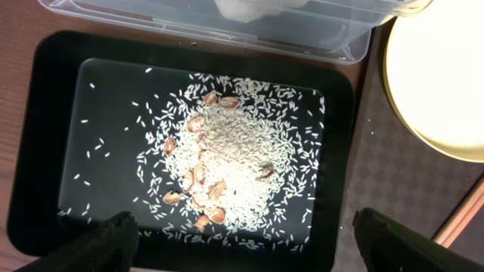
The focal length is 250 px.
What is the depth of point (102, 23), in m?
0.24
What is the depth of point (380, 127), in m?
0.25
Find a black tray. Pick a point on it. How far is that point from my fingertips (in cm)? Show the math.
Where the fingertips would meet: pixel (241, 223), depth ≈ 9.5 cm
Black tray: pixel (45, 136), depth ≈ 21.5 cm
Forward = object depth - fingertip depth = 21.5 - 9.5 = 12.0 cm
Right of the fingertips ≈ -17.4 cm
Down from the fingertips ≈ -3.4 cm
Straight-line distance = sqrt(forward^2 + right^2 + down^2) = sqrt(12.0^2 + (-17.4)^2 + (-3.4)^2) = 21.4 cm
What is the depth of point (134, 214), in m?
0.24
